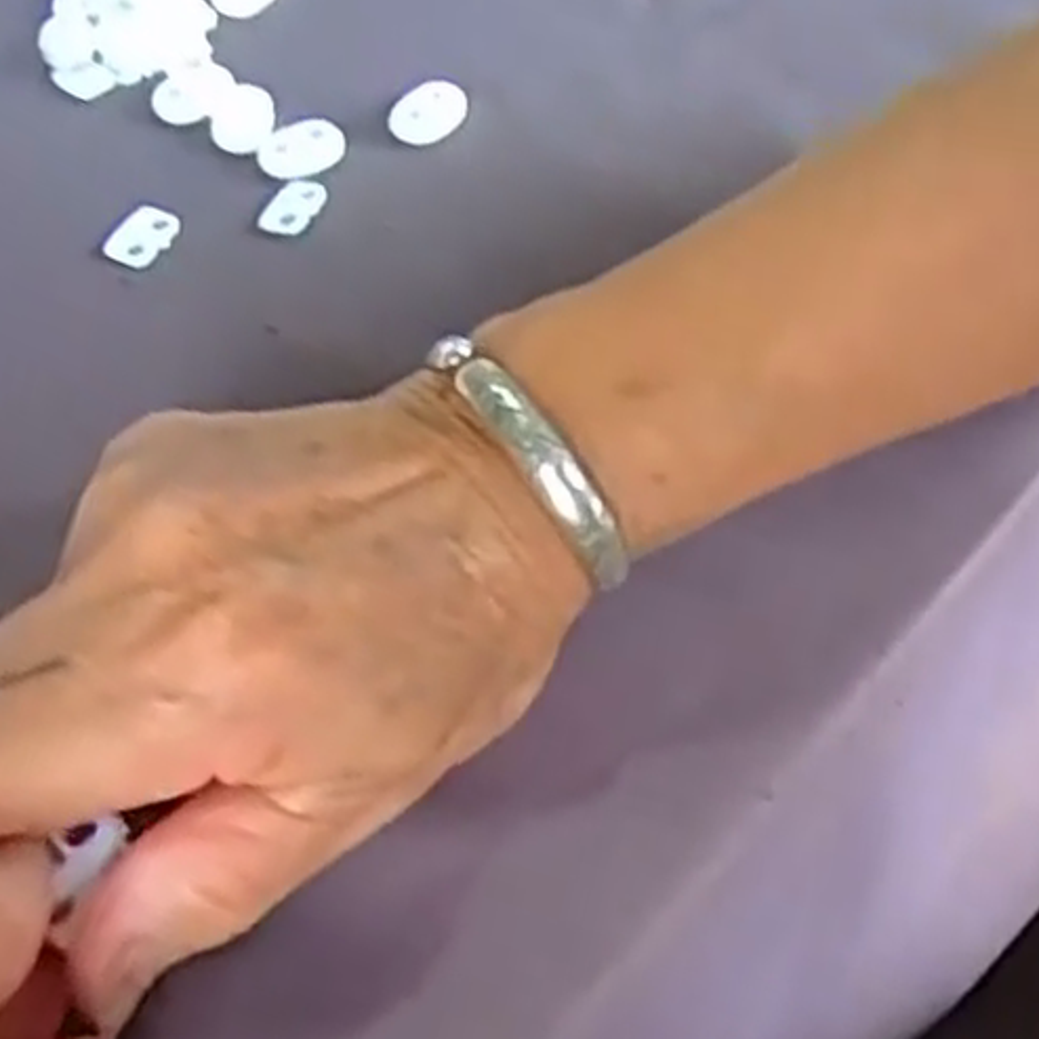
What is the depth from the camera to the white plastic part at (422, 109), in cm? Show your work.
Opposite edges: (388, 113), (467, 113)
Real span across the view: about 2.1 cm
Span in the image = 467 - 388 = 79 px
Focal length: about 1460 px
Depth = focal length * real span / span in the image = 1460 * 2.1 / 79 = 38.8 cm
